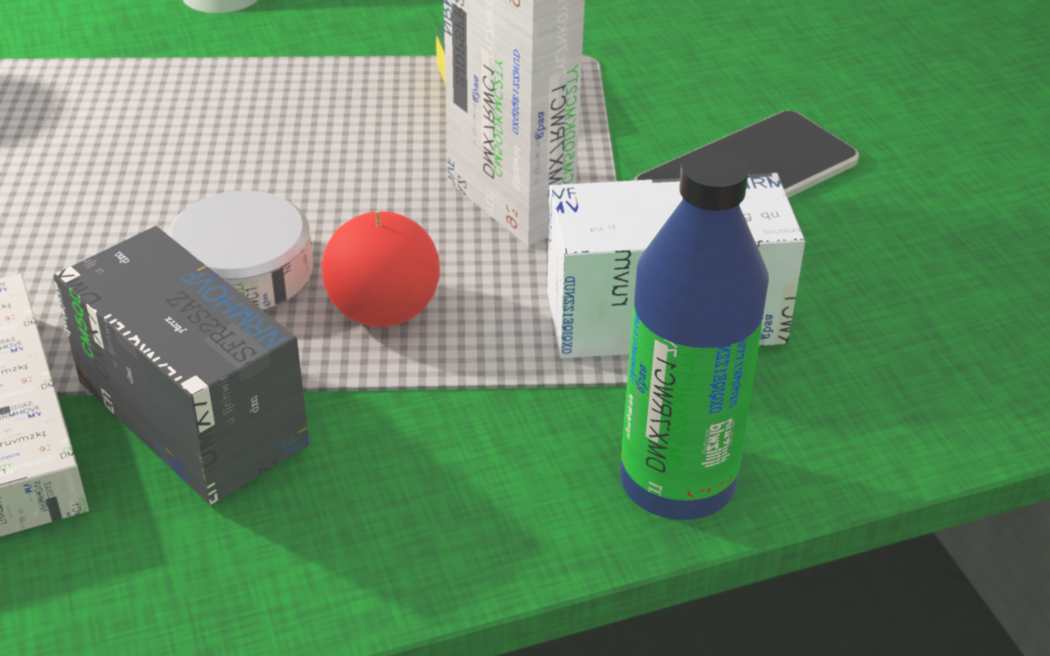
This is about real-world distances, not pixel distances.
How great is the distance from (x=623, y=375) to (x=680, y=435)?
4.81 inches

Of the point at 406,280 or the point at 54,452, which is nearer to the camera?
the point at 54,452

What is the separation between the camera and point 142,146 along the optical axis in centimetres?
102.2

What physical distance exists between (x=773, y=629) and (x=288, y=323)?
0.776 metres

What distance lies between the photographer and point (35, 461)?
75.2cm

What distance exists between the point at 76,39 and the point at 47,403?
440mm

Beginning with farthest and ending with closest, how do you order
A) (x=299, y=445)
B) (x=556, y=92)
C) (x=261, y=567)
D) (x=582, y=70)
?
(x=582, y=70) → (x=556, y=92) → (x=299, y=445) → (x=261, y=567)

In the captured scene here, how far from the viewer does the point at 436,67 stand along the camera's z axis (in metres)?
1.104

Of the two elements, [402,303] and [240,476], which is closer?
[240,476]

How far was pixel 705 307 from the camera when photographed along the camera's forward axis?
2.253 ft

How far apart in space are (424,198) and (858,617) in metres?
0.754

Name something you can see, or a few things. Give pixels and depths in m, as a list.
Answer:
- bottle (694, 345): 0.700 m

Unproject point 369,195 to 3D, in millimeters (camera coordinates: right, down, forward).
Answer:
(-101, -86, 984)

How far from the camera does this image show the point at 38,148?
101.9 cm

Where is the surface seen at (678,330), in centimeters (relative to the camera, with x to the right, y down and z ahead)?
(7.1, 0.1, 69.7)

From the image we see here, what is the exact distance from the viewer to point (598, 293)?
0.837m

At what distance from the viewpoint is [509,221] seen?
0.950m

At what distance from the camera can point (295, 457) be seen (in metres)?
0.808
